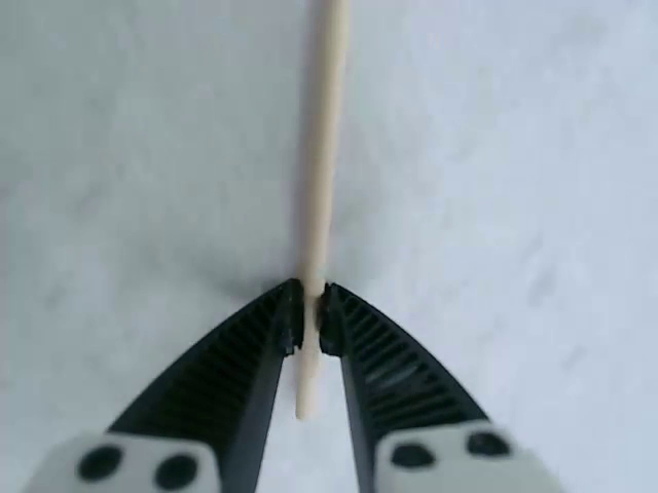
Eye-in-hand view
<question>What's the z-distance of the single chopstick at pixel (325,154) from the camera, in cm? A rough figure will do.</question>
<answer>~12 cm</answer>
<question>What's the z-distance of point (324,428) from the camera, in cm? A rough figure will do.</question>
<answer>~16 cm</answer>
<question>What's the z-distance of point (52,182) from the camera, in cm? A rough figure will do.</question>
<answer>~12 cm</answer>
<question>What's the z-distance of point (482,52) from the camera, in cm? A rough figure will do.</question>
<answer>~12 cm</answer>
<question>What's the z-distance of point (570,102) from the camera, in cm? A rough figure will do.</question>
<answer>~12 cm</answer>
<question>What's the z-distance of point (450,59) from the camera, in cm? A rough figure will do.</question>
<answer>~12 cm</answer>
